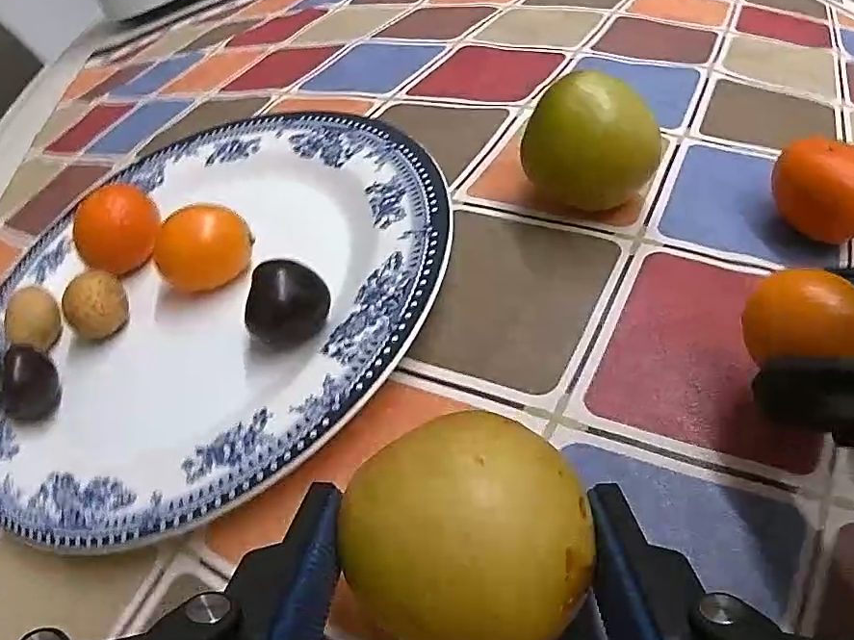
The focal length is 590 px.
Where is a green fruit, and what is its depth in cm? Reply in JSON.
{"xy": [467, 524], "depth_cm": 9.3}
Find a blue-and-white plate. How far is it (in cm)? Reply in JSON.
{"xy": [178, 416], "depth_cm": 16.8}
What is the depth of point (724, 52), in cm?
28.7
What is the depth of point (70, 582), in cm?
13.7
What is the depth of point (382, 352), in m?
0.16
